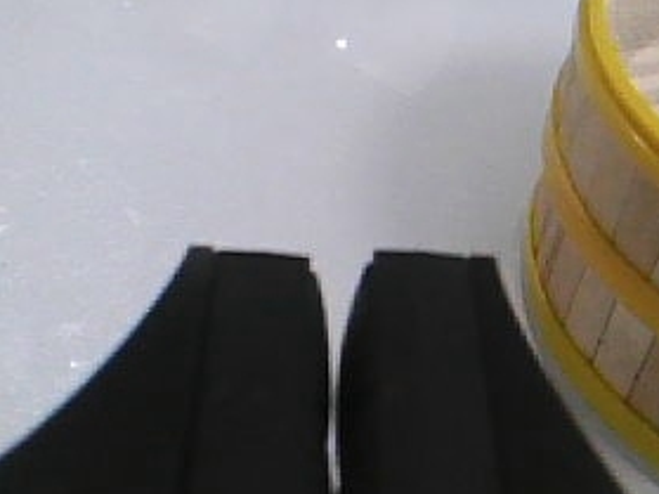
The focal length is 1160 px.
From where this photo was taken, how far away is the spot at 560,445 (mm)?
91 millimetres.
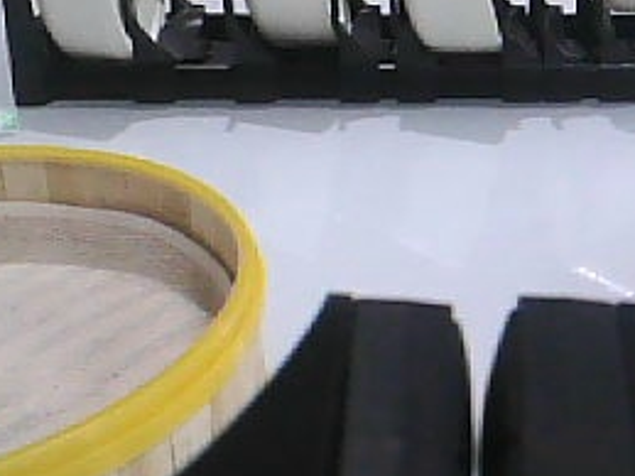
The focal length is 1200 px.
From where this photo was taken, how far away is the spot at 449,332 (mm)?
108 millimetres.
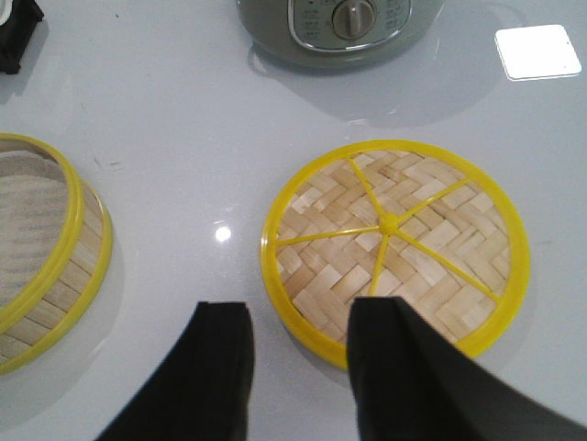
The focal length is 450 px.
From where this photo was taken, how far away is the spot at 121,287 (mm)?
413 millimetres.
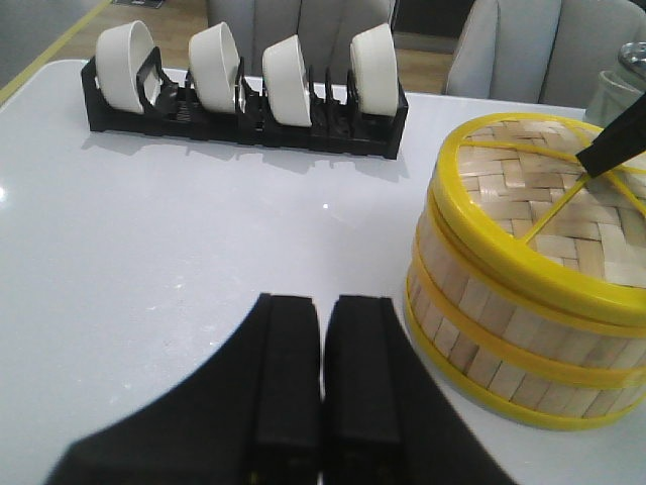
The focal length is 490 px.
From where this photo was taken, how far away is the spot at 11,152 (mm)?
583 millimetres.
